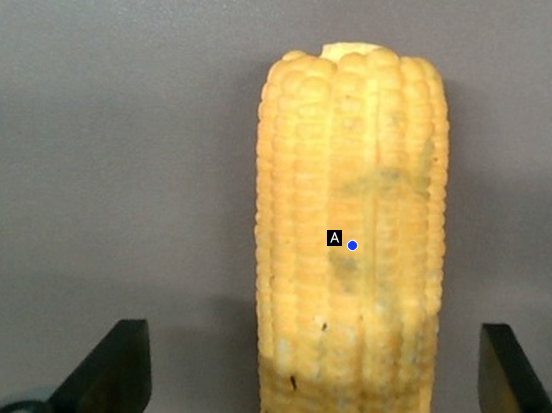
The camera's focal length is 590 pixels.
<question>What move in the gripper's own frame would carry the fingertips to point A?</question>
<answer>0.9 cm right; 3.4 cm up; 2.2 cm back.</answer>
